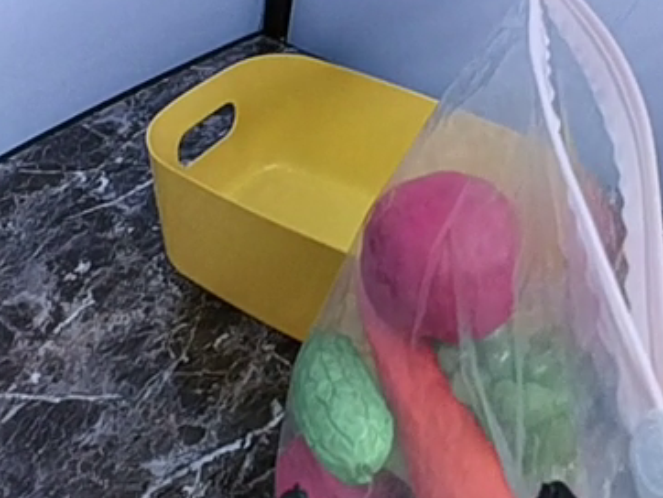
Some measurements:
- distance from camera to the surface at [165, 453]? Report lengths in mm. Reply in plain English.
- The z-distance from the camera to the surface at [165, 453] is 375 mm.
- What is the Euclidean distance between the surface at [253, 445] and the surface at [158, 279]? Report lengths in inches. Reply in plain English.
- The distance of the surface at [253, 445] from the surface at [158, 279] is about 6.3 in.
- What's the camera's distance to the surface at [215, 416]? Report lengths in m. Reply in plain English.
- In this image, the depth of the surface at [215, 416] is roughly 0.402 m.
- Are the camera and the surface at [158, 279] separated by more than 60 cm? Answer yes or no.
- No.
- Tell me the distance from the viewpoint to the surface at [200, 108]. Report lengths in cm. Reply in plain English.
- Seen from the camera, the surface at [200, 108] lies at a depth of 48.2 cm.
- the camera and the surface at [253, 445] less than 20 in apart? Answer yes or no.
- Yes.
